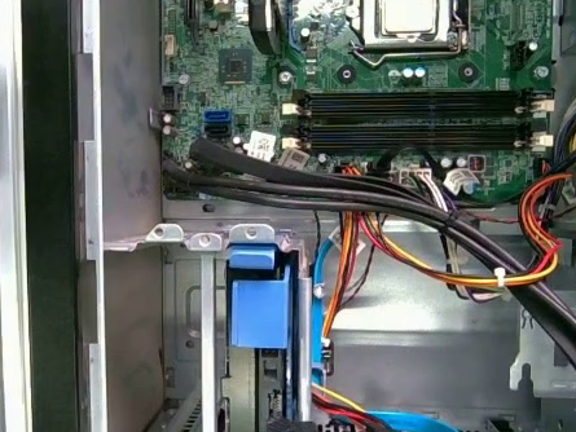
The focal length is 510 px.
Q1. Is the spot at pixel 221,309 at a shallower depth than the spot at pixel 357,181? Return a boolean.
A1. true

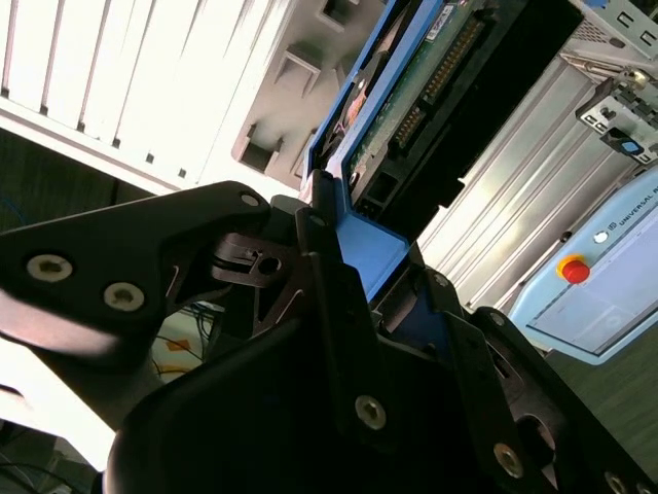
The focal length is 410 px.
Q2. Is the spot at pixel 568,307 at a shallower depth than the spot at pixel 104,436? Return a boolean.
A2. false

